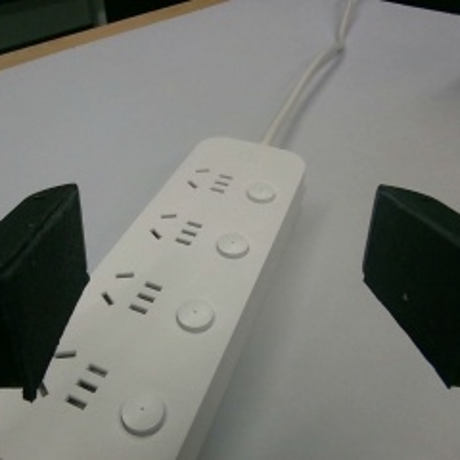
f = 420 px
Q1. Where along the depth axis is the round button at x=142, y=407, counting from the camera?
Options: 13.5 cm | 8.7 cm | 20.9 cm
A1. 13.5 cm

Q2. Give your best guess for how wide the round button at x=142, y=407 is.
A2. 1.4 cm

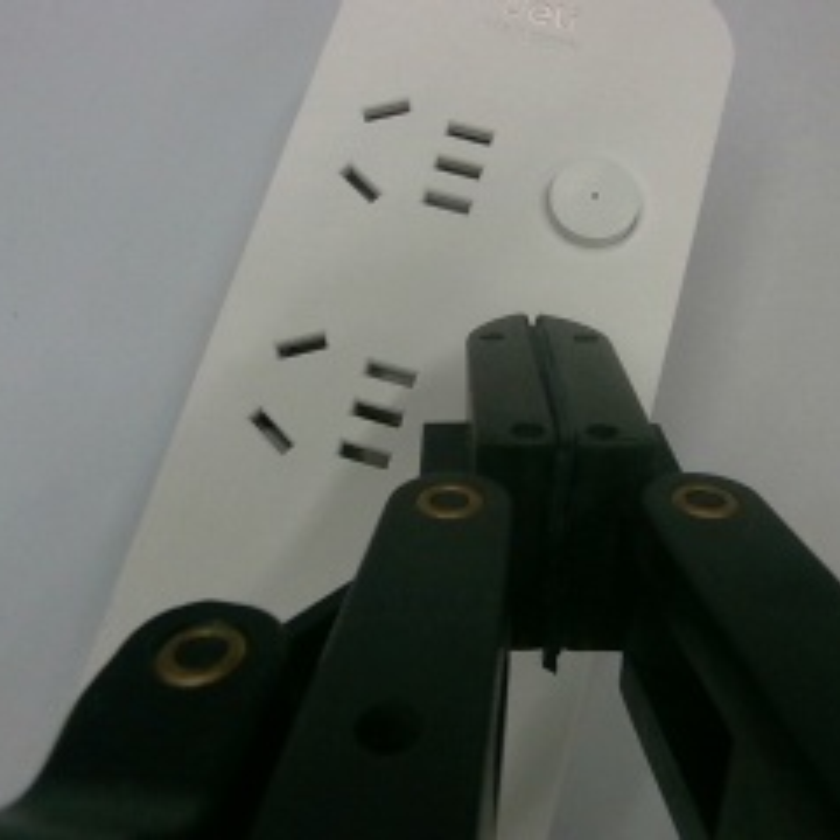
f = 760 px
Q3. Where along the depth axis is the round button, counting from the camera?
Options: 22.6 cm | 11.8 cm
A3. 11.8 cm

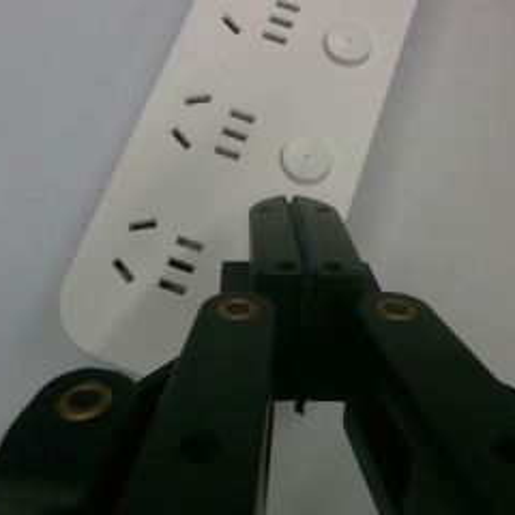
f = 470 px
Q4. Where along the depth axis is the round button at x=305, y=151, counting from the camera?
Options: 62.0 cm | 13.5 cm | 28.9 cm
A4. 13.5 cm

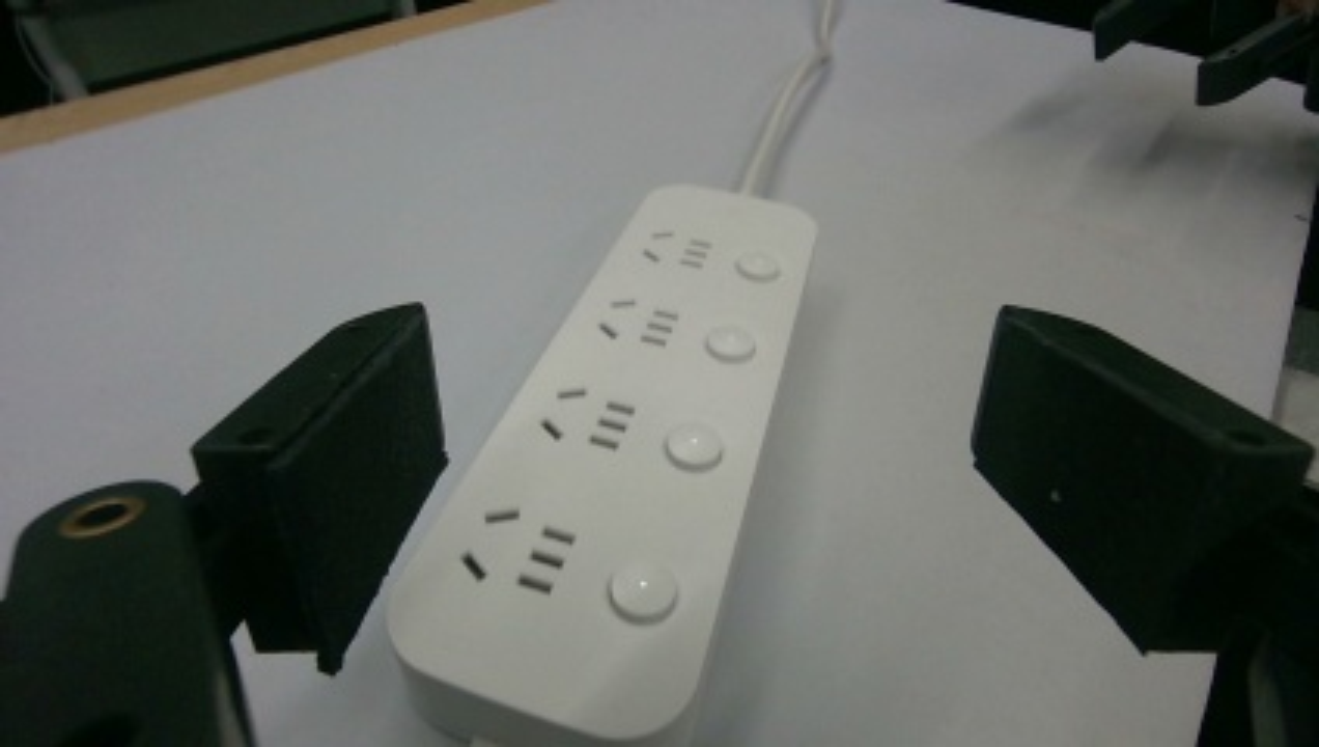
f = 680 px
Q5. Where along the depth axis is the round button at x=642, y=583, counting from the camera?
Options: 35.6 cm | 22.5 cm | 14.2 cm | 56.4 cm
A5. 14.2 cm

